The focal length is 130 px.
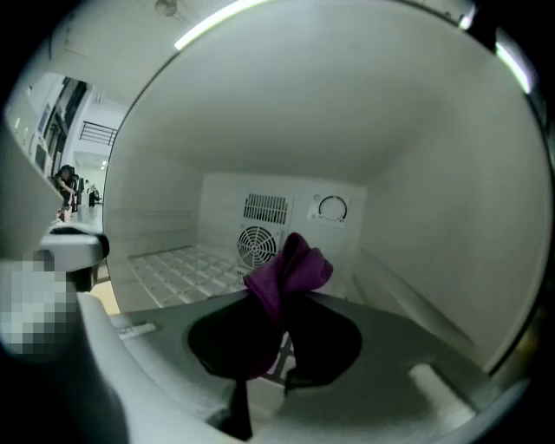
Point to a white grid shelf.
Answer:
(178, 267)

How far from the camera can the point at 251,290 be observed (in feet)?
0.29

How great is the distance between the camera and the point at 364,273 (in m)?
0.14

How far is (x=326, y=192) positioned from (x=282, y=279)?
0.517 feet

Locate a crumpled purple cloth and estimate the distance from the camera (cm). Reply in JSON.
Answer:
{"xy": [294, 267], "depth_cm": 9.6}

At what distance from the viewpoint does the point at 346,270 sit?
0.622ft

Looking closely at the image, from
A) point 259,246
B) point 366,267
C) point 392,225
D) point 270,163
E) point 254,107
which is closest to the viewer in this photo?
point 254,107

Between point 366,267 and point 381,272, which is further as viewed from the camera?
point 366,267

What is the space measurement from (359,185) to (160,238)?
1.214 ft

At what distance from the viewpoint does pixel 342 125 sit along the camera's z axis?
7.5 centimetres

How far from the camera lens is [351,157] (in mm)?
116

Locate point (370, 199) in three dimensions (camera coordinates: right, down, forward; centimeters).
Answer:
(12.6, -3.1, 15.8)

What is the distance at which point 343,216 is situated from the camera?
0.19 metres

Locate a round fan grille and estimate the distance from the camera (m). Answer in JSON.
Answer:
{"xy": [257, 246], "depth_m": 0.238}

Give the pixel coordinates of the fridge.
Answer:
(408,192)

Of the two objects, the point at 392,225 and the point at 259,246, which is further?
the point at 259,246

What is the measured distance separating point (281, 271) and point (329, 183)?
0.16 metres

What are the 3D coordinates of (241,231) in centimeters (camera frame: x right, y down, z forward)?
(-7.5, 1.9, 25.6)

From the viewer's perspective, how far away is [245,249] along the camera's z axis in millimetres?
249

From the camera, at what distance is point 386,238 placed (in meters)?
0.11

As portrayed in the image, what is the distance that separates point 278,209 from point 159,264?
0.24 m
